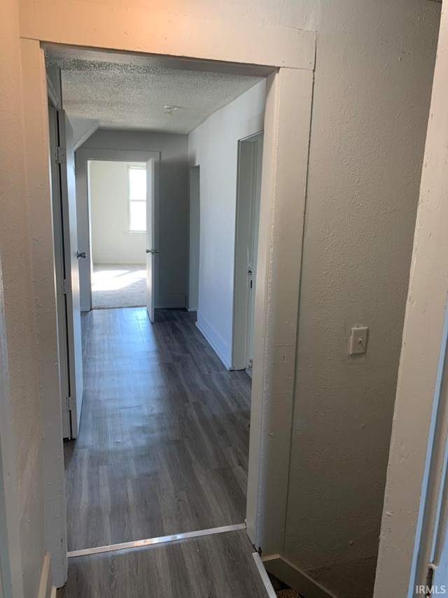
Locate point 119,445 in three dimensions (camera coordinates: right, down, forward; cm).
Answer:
(-69, 97, 297)

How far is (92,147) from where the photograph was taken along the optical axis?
579 cm

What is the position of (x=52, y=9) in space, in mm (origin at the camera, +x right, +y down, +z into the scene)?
(-542, -918, 1421)

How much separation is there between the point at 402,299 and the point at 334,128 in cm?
79

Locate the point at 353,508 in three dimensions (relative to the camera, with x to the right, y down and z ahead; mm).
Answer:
(612, 995, 2127)

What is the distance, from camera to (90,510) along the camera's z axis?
2336mm

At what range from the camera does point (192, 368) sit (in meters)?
4.31

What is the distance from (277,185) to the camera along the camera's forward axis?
1715 mm

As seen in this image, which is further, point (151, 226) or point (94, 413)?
point (151, 226)

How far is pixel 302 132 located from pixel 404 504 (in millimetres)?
1332

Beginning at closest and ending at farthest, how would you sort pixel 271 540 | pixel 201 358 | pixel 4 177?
pixel 4 177 → pixel 271 540 → pixel 201 358

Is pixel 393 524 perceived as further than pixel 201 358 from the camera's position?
No

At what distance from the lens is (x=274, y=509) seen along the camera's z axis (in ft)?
6.58

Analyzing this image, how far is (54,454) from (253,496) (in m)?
0.90

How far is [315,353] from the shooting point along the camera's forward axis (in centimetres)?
190

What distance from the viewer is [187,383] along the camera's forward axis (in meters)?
3.97

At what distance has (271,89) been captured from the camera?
170cm

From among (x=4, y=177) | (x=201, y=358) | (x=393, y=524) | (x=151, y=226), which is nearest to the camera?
(x=393, y=524)

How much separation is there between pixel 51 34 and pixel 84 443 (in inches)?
95.0

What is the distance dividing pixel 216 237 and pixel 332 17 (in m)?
3.14

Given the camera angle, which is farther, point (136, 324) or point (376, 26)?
point (136, 324)

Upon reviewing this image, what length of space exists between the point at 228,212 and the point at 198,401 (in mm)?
1790

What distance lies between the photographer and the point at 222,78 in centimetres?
317
